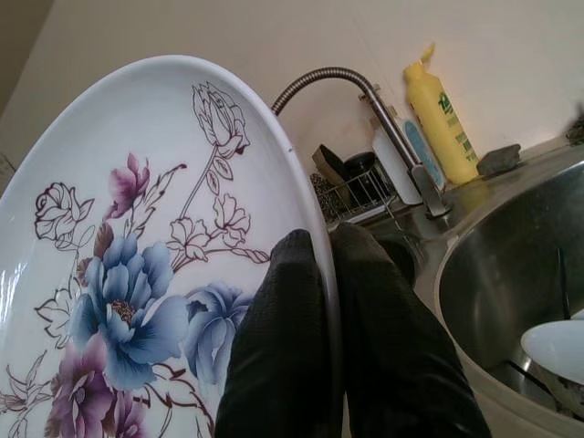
Answer this for the image: the spot at (212, 376) closer to the camera than the spot at (458, 165)?
Options: Yes | No
Yes
What distance is the spot at (220, 193) from the camera at?
Options: 5.2 in | 10.1 in | 19.7 in | 38.2 in
5.2 in
Depth reading at the spot at (447, 206)?
Options: 20.0 in | 30.1 in
20.0 in
Guess how far the spot at (413, 275) is from the lens.
Options: 32.2 in | 58.5 in | 17.7 in
17.7 in
